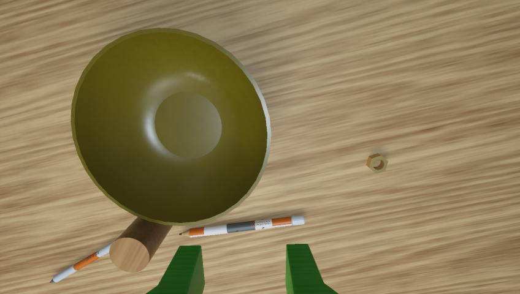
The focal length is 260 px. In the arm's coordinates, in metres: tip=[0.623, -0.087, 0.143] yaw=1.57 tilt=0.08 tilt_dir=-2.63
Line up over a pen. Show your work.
Pen: at (244, 226)
Where the gripper would land: (255, 183)
Gap right in the picture ~ -0.013 m
Gap up in the picture ~ -0.065 m
Picture right, in the arm's axes = (cos(yaw), sin(yaw)) = (cos(1.57), sin(1.57)) = (0.001, 1.000)
Picture up, in the arm's axes = (-sin(yaw), cos(yaw)) = (-1.000, 0.001)
Move = gap right * picture right + gap up * picture up = -0.013 * (0.001, 1.000) + (-0.065) * (-1.000, 0.001) = (0.065, -0.013) m
New position = tip + move = (0.623, -0.087) + (0.065, -0.013) = (0.688, -0.100) m
Distance to move = sqrt(0.065**2 + (-0.013)**2) = 0.066 m
Lined up to begin with (within 0.02 m)? 0.066 >= 0.02, so no
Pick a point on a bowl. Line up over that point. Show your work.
Bowl: at (170, 127)
Where the gripper would land: (255, 183)
Gap right in the picture ~ -0.082 m
Gap up in the picture ~ 0.039 m
Picture right, in the arm's axes = (cos(yaw), sin(yaw)) = (cos(1.57), sin(1.57)) = (0.001, 1.000)
Picture up, in the arm's axes = (-sin(yaw), cos(yaw)) = (-1.000, 0.001)
Move = gap right * picture right + gap up * picture up = -0.082 * (0.001, 1.000) + 0.039 * (-1.000, 0.001) = (-0.039, -0.082) m
New position = tip + move = (0.623, -0.087) + (-0.039, -0.082) = (0.584, -0.169) m
Distance to move = sqrt((-0.039)**2 + (-0.082)**2) = 0.091 m
Lined up to begin with (within 0.02 m)? 0.091 >= 0.02, so no
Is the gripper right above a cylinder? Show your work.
Cylinder: at (137, 245)
Where the gripper would land: (255, 183)
Gap right in the picture ~ -0.090 m
Gap up in the picture ~ -0.041 m
Picture right, in the arm's axes = (cos(yaw), sin(yaw)) = (cos(1.57), sin(1.57)) = (0.001, 1.000)
Picture up, in the arm's axes = (-sin(yaw), cos(yaw)) = (-1.000, 0.001)
Move = gap right * picture right + gap up * picture up = -0.090 * (0.001, 1.000) + (-0.041) * (-1.000, 0.001) = (0.041, -0.090) m
New position = tip + move = (0.623, -0.087) + (0.041, -0.090) = (0.664, -0.177) m
Distance to move = sqrt(0.041**2 + (-0.090)**2) = 0.099 m
Lined up (within 0.02 m)? 0.099 >= 0.02, so no
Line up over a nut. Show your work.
Nut: at (380, 166)
Where the gripper would land: (255, 183)
Gap right in the picture ~ 0.120 m
Gap up in the picture ~ -0.002 m
Picture right, in the arm's axes = (cos(yaw), sin(yaw)) = (cos(1.57), sin(1.57)) = (0.001, 1.000)
Picture up, in the arm's axes = (-sin(yaw), cos(yaw)) = (-1.000, 0.001)
Move = gap right * picture right + gap up * picture up = 0.120 * (0.001, 1.000) + (-0.002) * (-1.000, 0.001) = (0.002, 0.120) m
New position = tip + move = (0.623, -0.087) + (0.002, 0.120) = (0.625, 0.033) m
Distance to move = sqrt(0.002**2 + 0.120**2) = 0.120 m
Lined up to begin with (within 0.02 m)? 0.120 >= 0.02, so no
